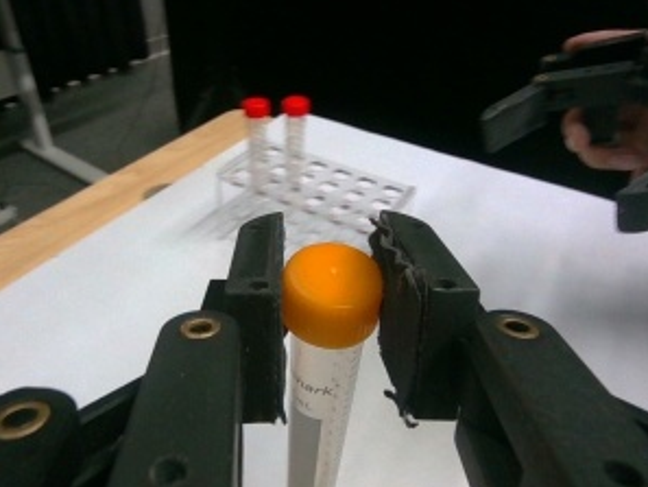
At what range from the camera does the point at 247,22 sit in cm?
125.6

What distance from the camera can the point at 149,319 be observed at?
1.195 ft

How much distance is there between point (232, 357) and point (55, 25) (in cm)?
247.2

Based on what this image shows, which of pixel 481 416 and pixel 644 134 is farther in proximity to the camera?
pixel 644 134

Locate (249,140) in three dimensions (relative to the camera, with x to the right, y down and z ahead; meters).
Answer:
(-0.065, -0.089, 0.409)

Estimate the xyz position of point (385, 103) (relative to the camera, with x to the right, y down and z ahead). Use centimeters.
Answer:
(13.7, -31.9, 109.3)

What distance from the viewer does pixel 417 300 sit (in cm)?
7.6

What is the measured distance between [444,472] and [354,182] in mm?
233

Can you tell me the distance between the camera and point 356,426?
0.311m

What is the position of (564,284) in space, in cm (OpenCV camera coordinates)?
(21.2, 3.7, 43.8)

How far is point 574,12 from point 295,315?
2.982 ft

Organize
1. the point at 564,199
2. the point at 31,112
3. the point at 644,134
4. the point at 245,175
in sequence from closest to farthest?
1. the point at 644,134
2. the point at 245,175
3. the point at 564,199
4. the point at 31,112

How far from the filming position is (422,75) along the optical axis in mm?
1001

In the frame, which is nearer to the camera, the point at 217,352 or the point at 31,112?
the point at 217,352

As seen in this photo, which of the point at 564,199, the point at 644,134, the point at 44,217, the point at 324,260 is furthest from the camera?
the point at 564,199

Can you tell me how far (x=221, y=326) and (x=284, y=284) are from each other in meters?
0.020

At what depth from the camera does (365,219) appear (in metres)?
0.377

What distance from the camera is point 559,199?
0.548 metres

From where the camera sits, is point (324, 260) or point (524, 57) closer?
point (324, 260)

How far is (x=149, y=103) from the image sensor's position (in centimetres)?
215.6

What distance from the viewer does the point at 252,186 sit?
401 millimetres

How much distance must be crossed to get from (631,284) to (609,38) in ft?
0.823

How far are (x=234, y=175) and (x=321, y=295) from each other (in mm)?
343
